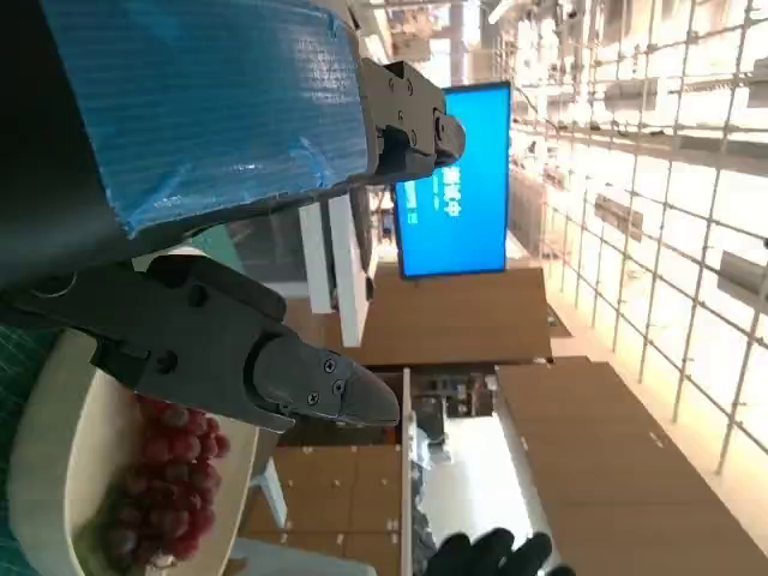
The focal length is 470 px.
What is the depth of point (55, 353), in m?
0.26
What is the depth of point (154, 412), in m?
0.33
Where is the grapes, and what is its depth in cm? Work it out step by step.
Location: (162, 479)
Opposite edges: (119, 478), (213, 501)
Size in pixels = √((213 - 119)² + (501 - 478)²) = 97 px
True size ≈ 6.6 cm
Distance from the camera = focal length × true size / size in pixels = 470 × 6.6 / 97 = 32.0 cm
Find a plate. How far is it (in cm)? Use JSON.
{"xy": [47, 457], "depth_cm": 22.2}
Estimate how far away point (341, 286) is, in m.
1.52
